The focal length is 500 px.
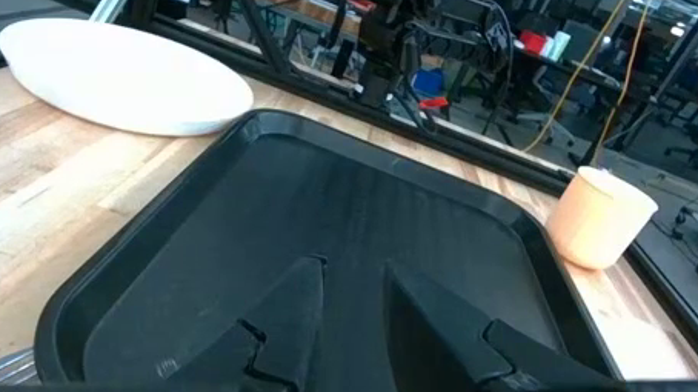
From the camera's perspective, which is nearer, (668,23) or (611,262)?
(611,262)

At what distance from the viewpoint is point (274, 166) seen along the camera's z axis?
0.492 meters

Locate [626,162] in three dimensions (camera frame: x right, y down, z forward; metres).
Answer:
(1.957, -0.238, 3.650)

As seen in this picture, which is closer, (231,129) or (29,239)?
(29,239)

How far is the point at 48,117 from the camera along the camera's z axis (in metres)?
0.418

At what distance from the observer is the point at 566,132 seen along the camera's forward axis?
3.368 m

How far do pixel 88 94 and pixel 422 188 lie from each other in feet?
1.162

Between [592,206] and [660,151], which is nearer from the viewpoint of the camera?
[592,206]

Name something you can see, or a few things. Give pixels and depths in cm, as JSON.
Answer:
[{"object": "tray", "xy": [334, 232], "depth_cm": 42.3}]

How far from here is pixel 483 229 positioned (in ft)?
1.767

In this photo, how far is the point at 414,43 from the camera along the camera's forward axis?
0.674 m

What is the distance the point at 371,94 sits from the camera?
73.6 cm

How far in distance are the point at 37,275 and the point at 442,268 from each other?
1.012ft

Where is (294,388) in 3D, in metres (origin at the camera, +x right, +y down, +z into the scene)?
(-0.007, 0.024, 0.061)

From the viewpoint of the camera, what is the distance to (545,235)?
520 mm

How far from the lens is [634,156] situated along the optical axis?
143.06 inches

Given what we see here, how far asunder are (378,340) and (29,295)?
208 millimetres

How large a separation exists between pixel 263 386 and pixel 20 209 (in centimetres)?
32.4
